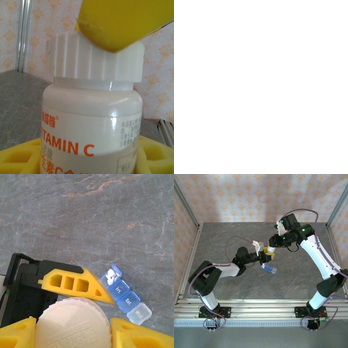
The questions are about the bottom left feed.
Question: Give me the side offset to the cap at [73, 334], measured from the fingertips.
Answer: 0.1 cm to the left

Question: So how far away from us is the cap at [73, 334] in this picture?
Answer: 8.3 cm

